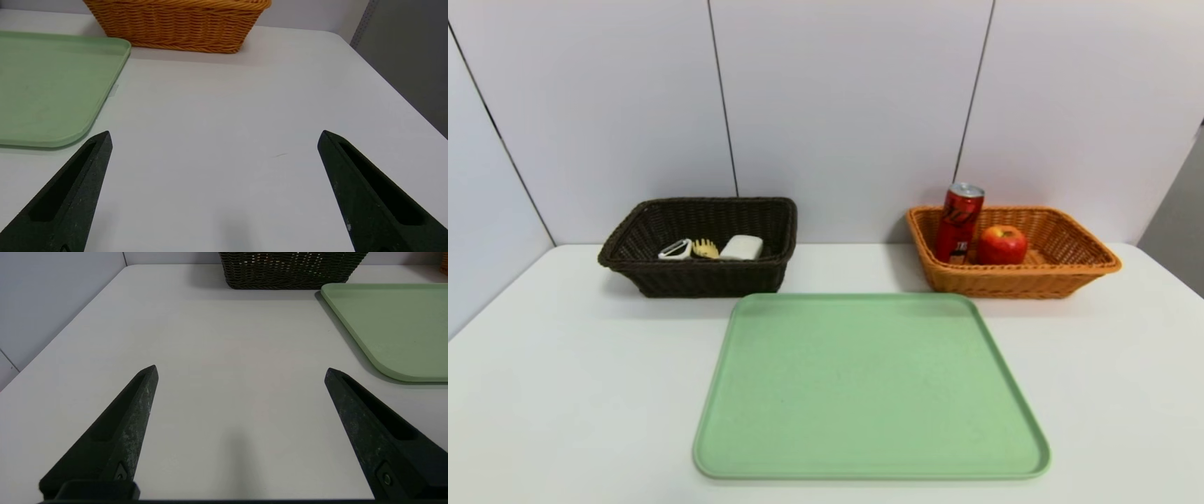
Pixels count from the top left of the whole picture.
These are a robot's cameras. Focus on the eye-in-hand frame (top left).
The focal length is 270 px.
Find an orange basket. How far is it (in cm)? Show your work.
Position in the image: (177, 24)
Edges: (101, 26), (253, 26)
Span in pixels = 253 − 101 = 152 px
Physical span ≈ 24.0 cm
Depth = focal length × physical span ÷ span in pixels = 270 × 24.0 ÷ 152 = 42.6 cm
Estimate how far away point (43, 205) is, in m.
0.078
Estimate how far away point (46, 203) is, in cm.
7.9
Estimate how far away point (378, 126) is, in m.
0.317
